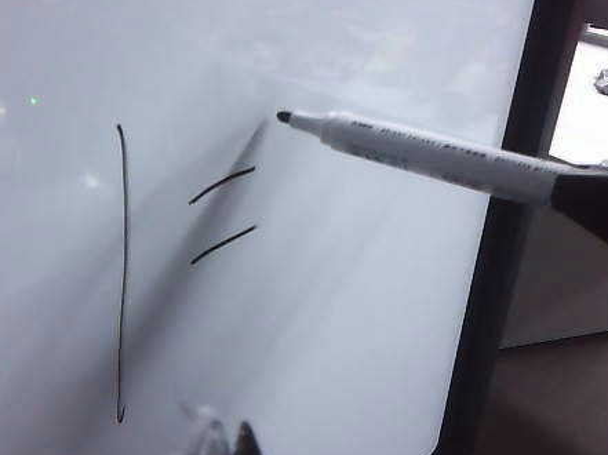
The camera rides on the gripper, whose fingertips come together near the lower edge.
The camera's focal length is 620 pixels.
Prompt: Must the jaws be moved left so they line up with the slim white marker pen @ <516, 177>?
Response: no

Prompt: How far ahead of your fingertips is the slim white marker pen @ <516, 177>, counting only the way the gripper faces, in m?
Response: 0.112

